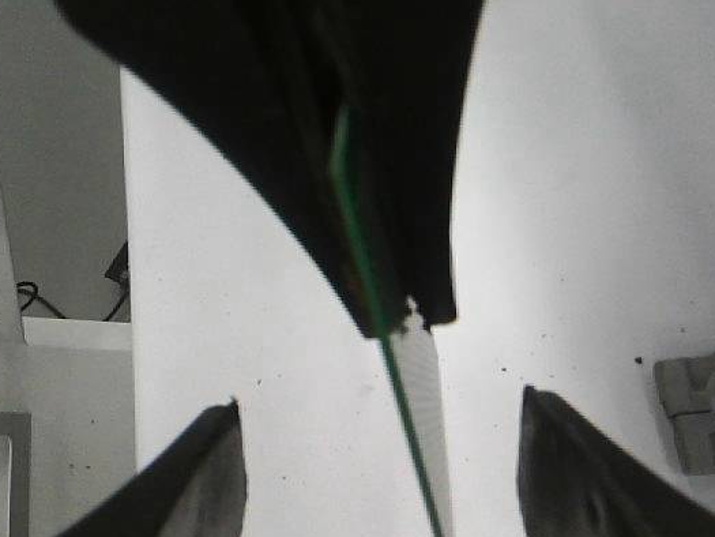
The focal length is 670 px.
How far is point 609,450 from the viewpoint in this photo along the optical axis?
9.1 cm

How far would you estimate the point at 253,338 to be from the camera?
11.67 inches

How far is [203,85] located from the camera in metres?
0.080

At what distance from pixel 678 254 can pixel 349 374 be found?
136 mm

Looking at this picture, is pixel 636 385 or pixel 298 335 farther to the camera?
pixel 298 335

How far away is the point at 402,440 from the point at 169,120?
21.0 centimetres

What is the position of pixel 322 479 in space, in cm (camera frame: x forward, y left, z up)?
(26.5, 1.4, -8.3)

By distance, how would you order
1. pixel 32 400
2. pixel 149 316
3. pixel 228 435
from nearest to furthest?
1. pixel 228 435
2. pixel 149 316
3. pixel 32 400

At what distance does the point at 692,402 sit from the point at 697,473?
22 mm

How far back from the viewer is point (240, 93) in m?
0.081

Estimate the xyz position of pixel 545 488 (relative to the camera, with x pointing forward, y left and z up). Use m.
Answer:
(0.102, -0.029, -0.033)

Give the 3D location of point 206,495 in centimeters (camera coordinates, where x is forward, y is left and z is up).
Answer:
(9.5, 2.1, -3.2)

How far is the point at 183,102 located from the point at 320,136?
0.017m

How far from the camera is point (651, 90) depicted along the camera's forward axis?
0.279 metres

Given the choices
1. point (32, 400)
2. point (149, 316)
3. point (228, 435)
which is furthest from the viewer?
point (32, 400)

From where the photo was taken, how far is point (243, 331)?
299mm

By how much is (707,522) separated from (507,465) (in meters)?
0.178

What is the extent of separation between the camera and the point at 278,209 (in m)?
0.098

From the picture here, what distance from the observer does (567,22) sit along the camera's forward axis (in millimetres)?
303

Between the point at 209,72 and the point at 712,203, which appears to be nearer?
the point at 209,72

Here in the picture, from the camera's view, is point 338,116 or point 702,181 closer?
point 338,116

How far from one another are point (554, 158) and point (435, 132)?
21.1cm

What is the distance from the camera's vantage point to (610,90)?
28.5cm
